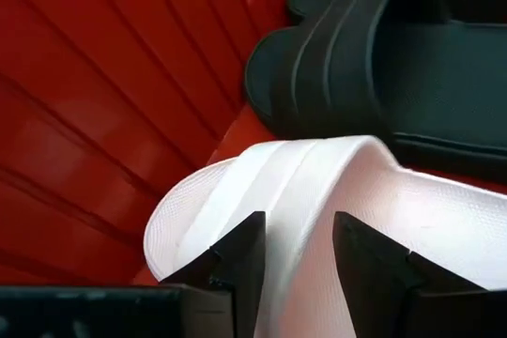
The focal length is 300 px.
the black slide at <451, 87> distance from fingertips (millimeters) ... 122
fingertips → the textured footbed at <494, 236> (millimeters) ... 83
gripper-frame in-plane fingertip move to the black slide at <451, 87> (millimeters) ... right by 87, then up by 42
